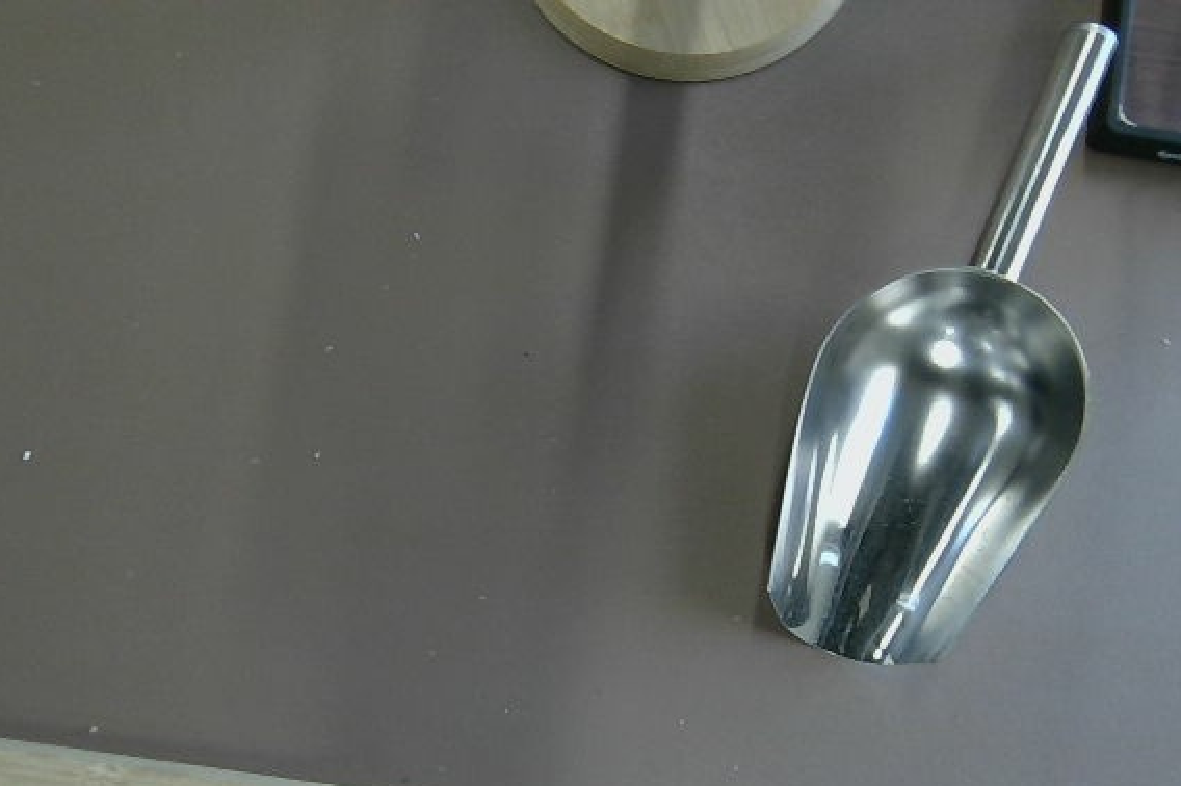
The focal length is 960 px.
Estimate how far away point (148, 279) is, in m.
0.382
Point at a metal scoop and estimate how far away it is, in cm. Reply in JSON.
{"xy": [926, 487], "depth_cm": 34.8}
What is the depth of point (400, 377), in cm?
37.9
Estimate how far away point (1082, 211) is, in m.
0.384
